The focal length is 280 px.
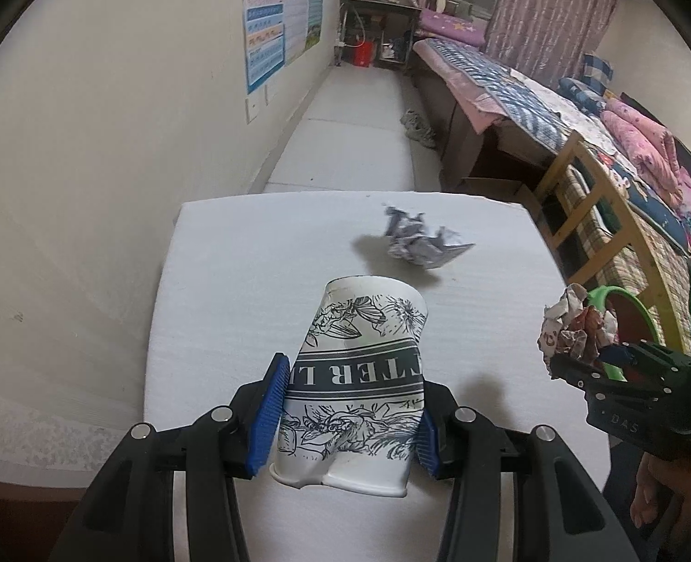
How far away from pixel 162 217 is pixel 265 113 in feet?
2.110

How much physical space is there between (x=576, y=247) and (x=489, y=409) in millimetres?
692

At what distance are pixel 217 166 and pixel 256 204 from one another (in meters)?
0.414

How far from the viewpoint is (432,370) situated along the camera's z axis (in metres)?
0.258

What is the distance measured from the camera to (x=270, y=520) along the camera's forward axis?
0.555ft

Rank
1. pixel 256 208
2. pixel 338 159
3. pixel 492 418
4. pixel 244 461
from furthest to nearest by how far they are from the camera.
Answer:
pixel 338 159 > pixel 256 208 > pixel 492 418 > pixel 244 461

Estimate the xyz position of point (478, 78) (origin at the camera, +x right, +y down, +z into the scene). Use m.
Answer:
(0.524, -0.805, 0.818)

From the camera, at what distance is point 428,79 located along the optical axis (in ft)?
4.637

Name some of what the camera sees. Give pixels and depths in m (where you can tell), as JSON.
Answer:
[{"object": "wall", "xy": [91, 166]}, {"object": "white table", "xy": [233, 304], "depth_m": 0.273}, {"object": "dented white paper cup", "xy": [358, 378], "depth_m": 0.092}, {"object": "bed", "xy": [528, 101]}]

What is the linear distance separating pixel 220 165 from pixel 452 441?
0.775m

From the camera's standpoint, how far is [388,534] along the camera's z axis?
17.1cm

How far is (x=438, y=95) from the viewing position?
121.5cm

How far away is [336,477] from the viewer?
0.072 meters

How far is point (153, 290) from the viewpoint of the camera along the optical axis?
458 millimetres

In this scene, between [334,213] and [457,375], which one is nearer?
[457,375]

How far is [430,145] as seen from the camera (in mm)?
1290

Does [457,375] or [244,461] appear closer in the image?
[244,461]

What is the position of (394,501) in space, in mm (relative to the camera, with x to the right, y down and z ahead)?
(43, 190, 189)
